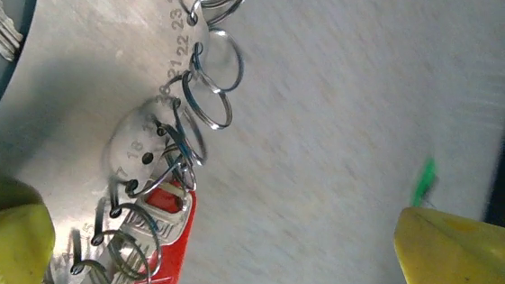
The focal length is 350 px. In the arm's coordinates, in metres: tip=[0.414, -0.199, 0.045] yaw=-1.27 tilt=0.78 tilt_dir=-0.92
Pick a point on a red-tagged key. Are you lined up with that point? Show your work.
Red-tagged key: at (170, 235)
Going straight down, the gripper lands at: (158, 183)
Offset right in the picture ≈ 0.002 m
Offset up in the picture ≈ -0.020 m
Picture right, in the arm's axes = (cos(yaw), sin(yaw)) = (cos(-1.27), sin(-1.27)) = (0.296, -0.955)
Picture up, in the arm's axes = (-sin(yaw), cos(yaw)) = (0.955, 0.296)
Move = offset right × picture right + offset up × picture up = 0.002 × (0.296, -0.955) + (-0.020) × (0.955, 0.296) = (-0.019, -0.008) m
Goal = tip + move = (0.414, -0.199) + (-0.019, -0.008) = (0.395, -0.207) m
Distance to move = √((-0.019)² + (-0.008)²) = 0.021 m
Lined up (within 0.02 m)? 0.021 ≥ 0.02, so no
